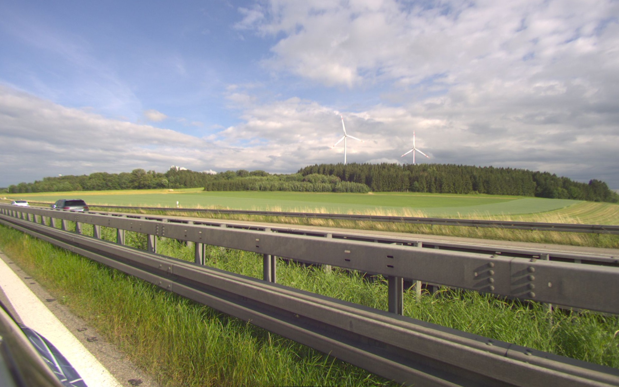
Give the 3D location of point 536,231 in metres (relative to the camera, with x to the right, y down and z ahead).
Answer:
(9.25, 1.53, 12.82)

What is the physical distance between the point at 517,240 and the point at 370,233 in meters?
5.94

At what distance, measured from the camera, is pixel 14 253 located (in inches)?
329

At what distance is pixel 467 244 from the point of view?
445 inches

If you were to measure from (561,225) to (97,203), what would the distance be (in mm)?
25838

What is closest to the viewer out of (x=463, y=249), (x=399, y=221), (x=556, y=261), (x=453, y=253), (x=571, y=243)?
(x=556, y=261)

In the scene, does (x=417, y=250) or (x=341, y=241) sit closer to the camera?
(x=417, y=250)

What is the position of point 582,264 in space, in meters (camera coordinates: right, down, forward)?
(6.84, 1.72, 7.92)

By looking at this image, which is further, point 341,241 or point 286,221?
point 286,221

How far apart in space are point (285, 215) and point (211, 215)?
346 inches

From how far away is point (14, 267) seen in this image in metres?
6.95

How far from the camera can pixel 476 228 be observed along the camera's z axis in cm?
1447

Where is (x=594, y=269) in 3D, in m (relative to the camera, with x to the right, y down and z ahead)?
(6.69, 1.73, 7.41)

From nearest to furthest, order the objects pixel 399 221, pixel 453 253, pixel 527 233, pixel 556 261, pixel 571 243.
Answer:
1. pixel 556 261
2. pixel 453 253
3. pixel 571 243
4. pixel 527 233
5. pixel 399 221

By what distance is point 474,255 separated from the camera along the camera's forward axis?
9.12 metres

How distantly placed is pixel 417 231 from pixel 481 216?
2839 millimetres

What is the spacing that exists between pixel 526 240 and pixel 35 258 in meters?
15.5

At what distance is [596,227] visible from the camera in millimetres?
11529

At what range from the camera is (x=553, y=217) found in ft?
42.5

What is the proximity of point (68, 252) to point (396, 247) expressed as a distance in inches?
354

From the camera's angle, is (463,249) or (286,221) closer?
(463,249)

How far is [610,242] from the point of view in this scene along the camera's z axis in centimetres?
1112

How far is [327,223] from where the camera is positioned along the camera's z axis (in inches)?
762
